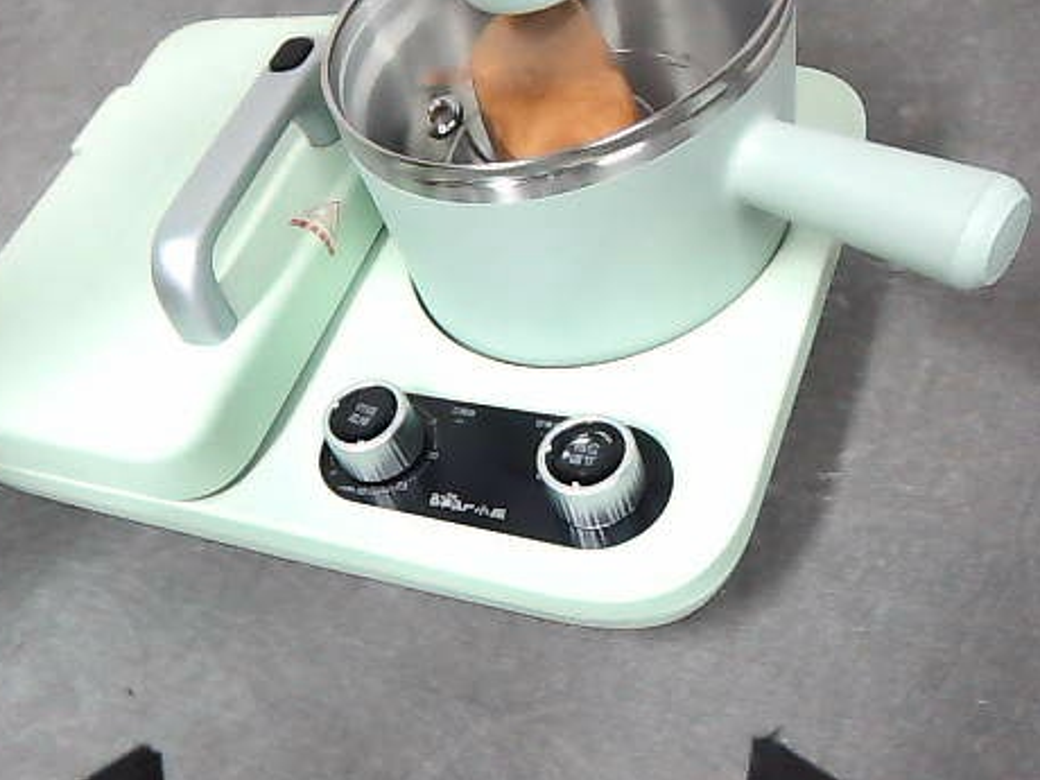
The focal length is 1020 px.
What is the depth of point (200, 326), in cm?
38.2
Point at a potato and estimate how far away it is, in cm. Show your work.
Location: (550, 89)
Endpoints: (479, 101), (610, 57)
Size in pixels = √((610 − 479)² + (101 − 57)²) = 138 px
Physical size ≈ 4.5 cm
Depth = focal length × physical size ÷ size in pixels = 1020 × 4.5 ÷ 138 = 33.3 cm
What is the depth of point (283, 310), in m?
0.398
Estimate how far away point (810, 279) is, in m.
0.364
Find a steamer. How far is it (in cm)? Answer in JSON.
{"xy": [584, 245], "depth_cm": 32.4}
